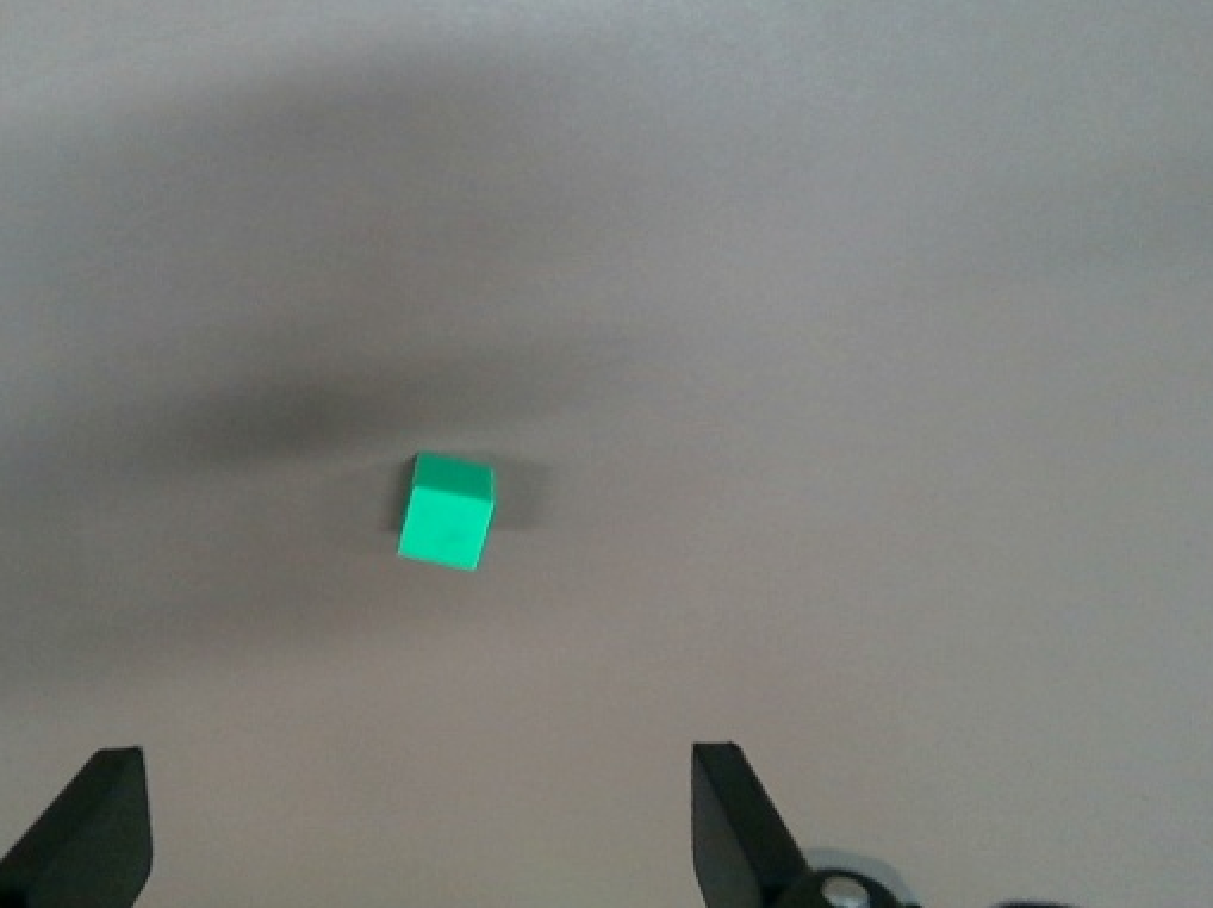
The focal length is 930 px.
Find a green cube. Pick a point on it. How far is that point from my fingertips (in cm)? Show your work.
Where the fingertips would meet: pixel (421, 758), depth ≈ 16.4 cm
Green cube: pixel (453, 501), depth ≈ 40.2 cm
Forward = object depth − fingertip depth = 40.2 − 16.4 = 23.8 cm
Right of the fingertips ≈ -0.2 cm
Down from the fingertips ≈ -2.6 cm
Total distance = √(forward² + right² + down²) = √(23.8² + (-0.2)² + (-2.6)²) = 23.9 cm
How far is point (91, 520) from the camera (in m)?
0.443
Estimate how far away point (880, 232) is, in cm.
38.5
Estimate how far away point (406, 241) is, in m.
0.388
